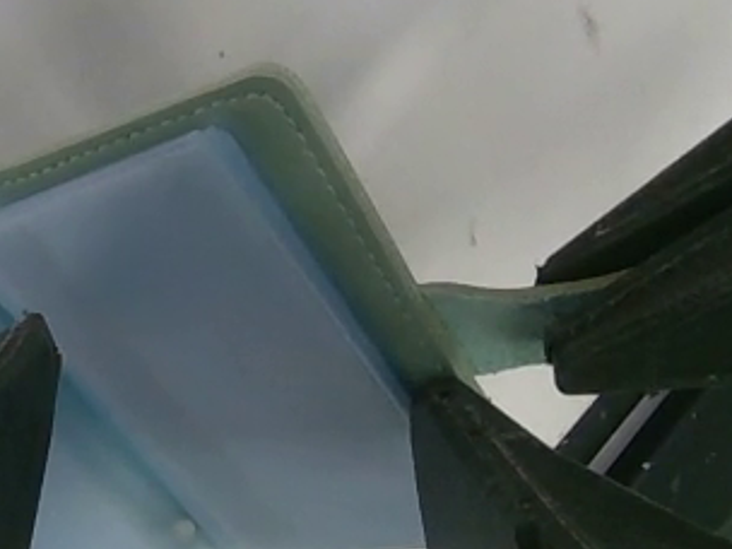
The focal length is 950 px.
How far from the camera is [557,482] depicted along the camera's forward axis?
0.098m

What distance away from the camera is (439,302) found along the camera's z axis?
0.138 m

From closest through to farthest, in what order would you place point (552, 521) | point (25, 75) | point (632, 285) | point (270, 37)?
point (552, 521) → point (632, 285) → point (25, 75) → point (270, 37)

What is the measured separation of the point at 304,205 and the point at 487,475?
0.159ft

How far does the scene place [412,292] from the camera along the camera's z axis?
13.8 centimetres

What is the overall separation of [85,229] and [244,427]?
45mm

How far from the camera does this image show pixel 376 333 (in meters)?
0.142

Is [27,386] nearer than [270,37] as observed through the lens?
Yes

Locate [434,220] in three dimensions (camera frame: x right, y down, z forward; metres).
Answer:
(0.016, -0.013, 0.226)

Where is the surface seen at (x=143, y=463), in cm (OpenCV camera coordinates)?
(-4.4, 3.7, 18.1)

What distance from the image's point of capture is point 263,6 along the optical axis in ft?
0.628

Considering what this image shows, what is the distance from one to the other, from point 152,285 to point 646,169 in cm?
16.5

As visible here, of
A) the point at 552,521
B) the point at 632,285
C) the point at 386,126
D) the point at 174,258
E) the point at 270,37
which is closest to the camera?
the point at 552,521

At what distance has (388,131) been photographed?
0.214 m

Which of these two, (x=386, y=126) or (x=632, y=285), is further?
(x=386, y=126)

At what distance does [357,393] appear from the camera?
0.485 ft

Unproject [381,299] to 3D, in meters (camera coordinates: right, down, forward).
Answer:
(0.002, 0.004, 0.138)

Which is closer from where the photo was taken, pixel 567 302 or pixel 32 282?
pixel 567 302

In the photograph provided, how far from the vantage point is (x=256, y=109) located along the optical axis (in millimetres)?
127

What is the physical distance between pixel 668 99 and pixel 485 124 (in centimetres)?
6.5

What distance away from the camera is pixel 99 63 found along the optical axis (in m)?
0.174

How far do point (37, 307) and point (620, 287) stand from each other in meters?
0.095

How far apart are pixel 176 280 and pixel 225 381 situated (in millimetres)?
22
